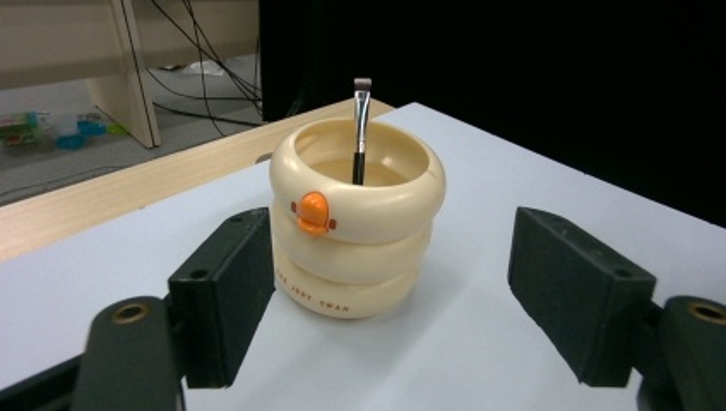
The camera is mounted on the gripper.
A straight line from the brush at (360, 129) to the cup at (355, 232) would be 8.0 cm long.
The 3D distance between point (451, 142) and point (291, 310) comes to 31.7 cm.
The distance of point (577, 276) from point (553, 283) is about 0.8 cm.
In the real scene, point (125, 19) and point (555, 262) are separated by 166.1 cm, point to point.
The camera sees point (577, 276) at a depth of 7.6 cm.
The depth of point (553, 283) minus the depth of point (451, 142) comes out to -38.9 cm.
